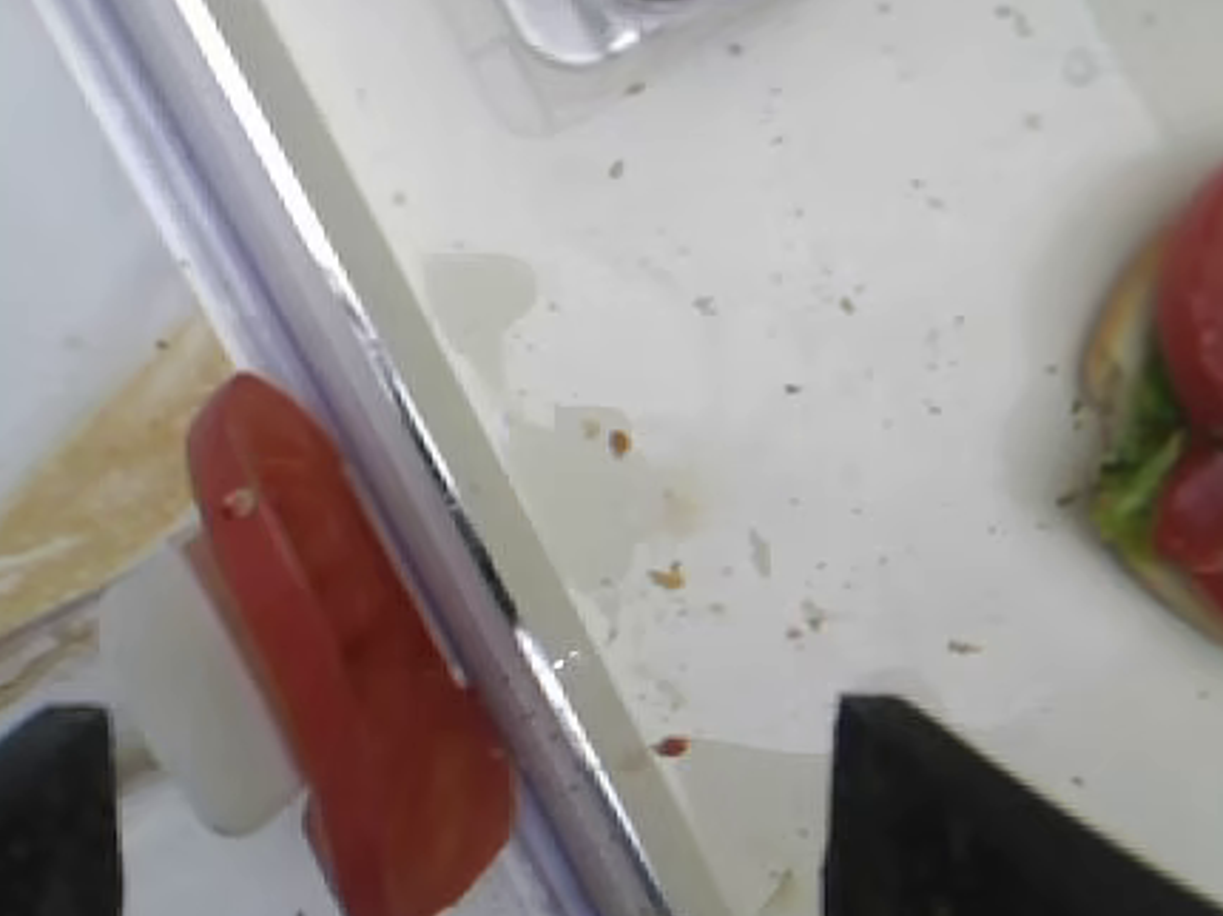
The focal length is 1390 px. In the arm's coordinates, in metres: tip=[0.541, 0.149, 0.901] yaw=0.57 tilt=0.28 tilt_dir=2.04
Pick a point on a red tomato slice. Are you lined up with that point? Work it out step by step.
Red tomato slice: pixel (402, 763)
Going straight down, the gripper lands at: (446, 585)
Offset right in the picture ≈ -0.008 m
Offset up in the picture ≈ -0.021 m
Picture right, in the arm's axes = (cos(yaw), sin(yaw)) = (cos(0.57), sin(0.57)) = (0.842, 0.540)
Picture up, in the arm's axes = (-sin(yaw), cos(yaw)) = (-0.540, 0.842)
Move = offset right × picture right + offset up × picture up = -0.008 × (0.842, 0.540) + (-0.021) × (-0.540, 0.842) = (0.005, -0.022) m
Target = tip + move = (0.541, 0.149) + (0.005, -0.022) = (0.546, 0.127) m
Distance to move = √(0.005² + (-0.022)²) = 0.023 m
Lined up (within 0.02 m)? 0.023 ≥ 0.02, so no
